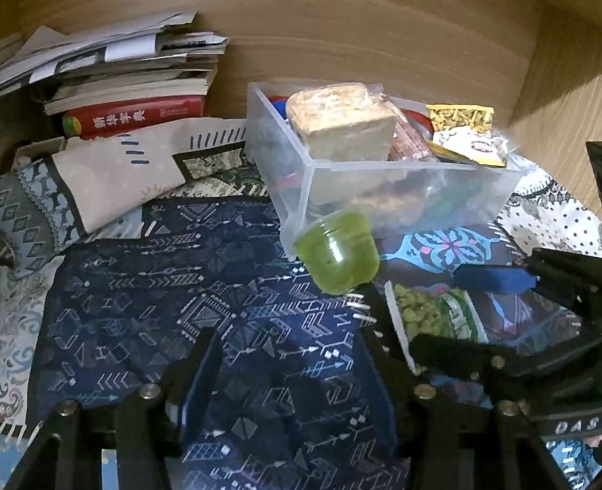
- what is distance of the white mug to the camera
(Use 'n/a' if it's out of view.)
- n/a
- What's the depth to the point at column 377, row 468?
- roughly 10.6 cm
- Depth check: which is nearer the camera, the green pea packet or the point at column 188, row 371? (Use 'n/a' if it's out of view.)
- the point at column 188, row 371
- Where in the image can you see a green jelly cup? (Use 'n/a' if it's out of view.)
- column 337, row 252
